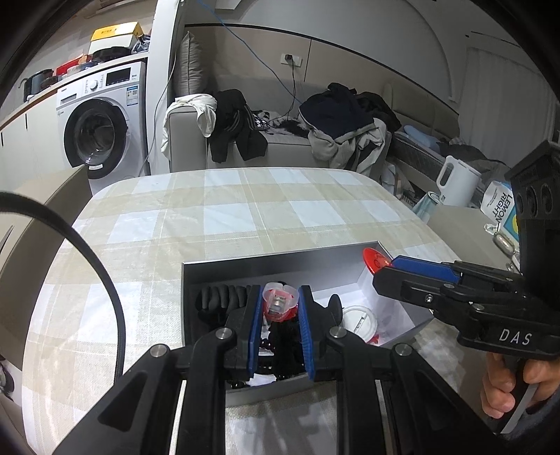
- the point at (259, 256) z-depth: 0.164 metres
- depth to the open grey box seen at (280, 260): 0.173 metres
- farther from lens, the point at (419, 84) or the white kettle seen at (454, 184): the point at (419, 84)
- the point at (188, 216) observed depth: 0.297 metres
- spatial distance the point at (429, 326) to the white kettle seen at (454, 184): 0.806 metres
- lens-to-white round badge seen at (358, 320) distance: 0.180 metres
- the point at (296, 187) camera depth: 0.415 metres
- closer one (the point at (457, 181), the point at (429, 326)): the point at (429, 326)
